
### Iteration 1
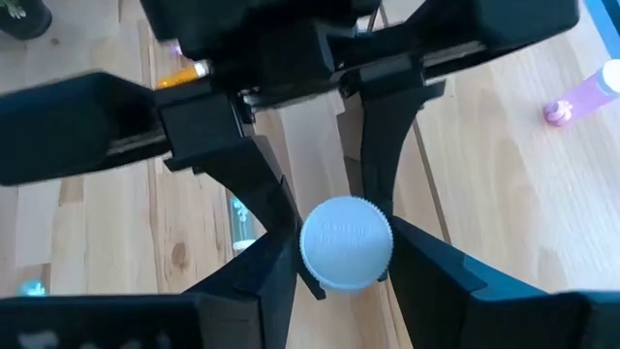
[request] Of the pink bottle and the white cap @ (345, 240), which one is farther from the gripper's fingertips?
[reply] the pink bottle

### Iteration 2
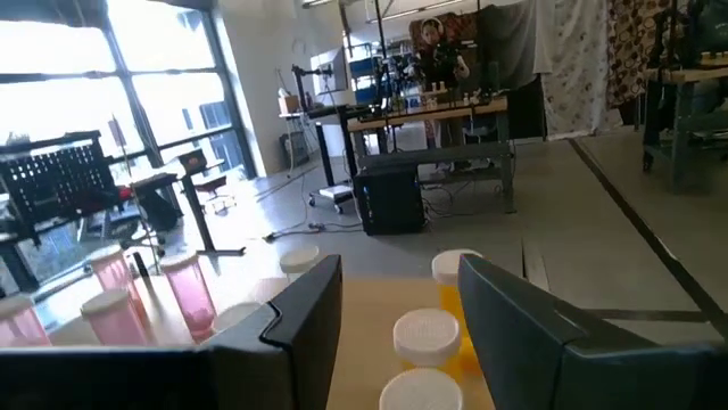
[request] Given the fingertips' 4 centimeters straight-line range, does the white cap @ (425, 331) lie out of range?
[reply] yes
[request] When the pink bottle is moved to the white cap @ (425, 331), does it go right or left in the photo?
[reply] right

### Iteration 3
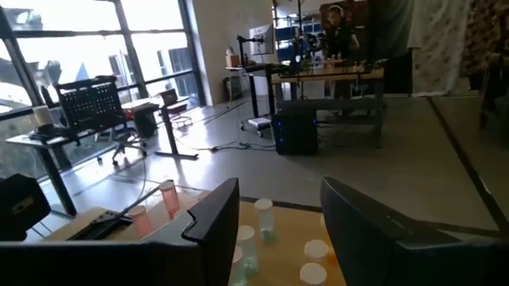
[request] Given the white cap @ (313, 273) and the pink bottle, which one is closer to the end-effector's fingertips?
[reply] the white cap
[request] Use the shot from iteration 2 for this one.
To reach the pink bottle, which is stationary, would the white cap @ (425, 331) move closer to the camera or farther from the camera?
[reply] farther
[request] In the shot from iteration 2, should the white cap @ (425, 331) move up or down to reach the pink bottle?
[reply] up
